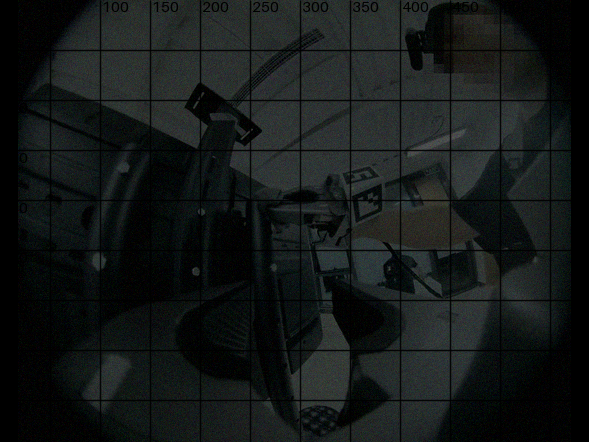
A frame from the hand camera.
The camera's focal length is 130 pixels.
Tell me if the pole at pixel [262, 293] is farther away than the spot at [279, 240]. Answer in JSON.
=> {"value": false}
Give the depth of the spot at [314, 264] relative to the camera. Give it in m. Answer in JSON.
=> {"value_m": 3.334}
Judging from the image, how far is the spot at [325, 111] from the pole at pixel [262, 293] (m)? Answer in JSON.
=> {"value_m": 1.458}
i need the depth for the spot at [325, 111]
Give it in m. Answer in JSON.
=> {"value_m": 1.026}
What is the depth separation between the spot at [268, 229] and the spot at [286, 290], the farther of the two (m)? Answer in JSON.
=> {"value_m": 0.178}
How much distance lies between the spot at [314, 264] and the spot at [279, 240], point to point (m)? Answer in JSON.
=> {"value_m": 3.273}
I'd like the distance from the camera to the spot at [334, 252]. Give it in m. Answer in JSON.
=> {"value_m": 3.106}
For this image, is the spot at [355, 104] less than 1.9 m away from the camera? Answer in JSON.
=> {"value": true}
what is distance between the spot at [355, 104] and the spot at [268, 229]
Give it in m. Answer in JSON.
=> {"value_m": 1.636}
